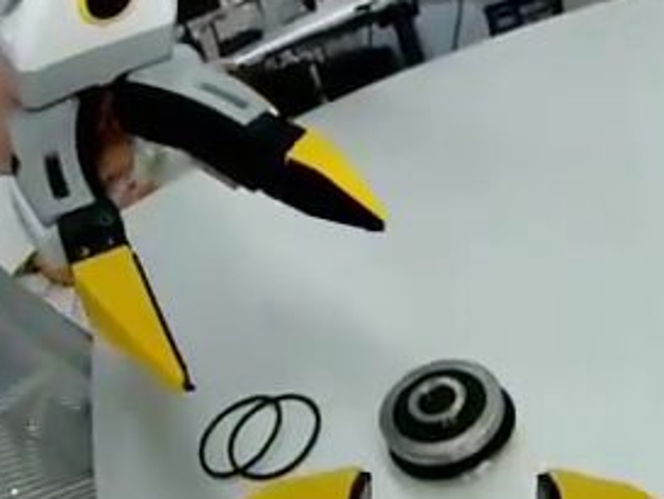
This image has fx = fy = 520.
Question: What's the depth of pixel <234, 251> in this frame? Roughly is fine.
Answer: Roughly 37 centimetres.

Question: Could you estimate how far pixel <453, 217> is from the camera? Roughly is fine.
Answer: Roughly 30 centimetres.

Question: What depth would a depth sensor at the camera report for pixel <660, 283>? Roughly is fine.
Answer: Roughly 19 centimetres.

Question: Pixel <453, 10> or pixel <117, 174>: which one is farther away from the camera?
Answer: Pixel <453, 10>.

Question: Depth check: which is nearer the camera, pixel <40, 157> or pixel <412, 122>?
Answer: Pixel <40, 157>.

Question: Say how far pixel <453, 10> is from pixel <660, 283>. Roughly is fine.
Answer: Roughly 204 centimetres.

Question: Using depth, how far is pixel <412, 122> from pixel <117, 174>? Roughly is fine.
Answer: Roughly 32 centimetres.

